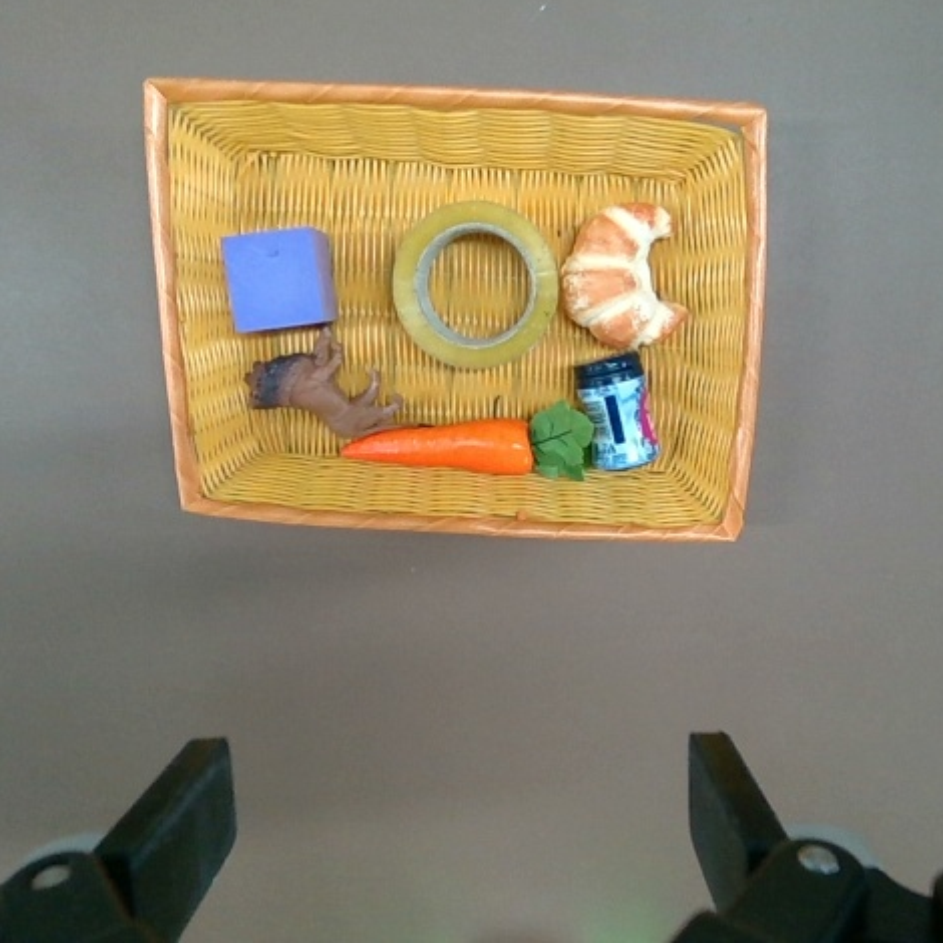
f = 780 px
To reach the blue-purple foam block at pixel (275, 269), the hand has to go left.
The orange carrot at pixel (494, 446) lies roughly 40.6 cm from the fingertips.
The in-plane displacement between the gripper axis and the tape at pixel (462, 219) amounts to 2.1 cm to the left and 18.2 cm up.
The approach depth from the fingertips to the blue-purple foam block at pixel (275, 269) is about 36.5 cm.
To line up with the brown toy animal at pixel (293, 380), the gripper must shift left.
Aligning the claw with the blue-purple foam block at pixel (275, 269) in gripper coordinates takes 14.2 cm to the left and 14.6 cm up.
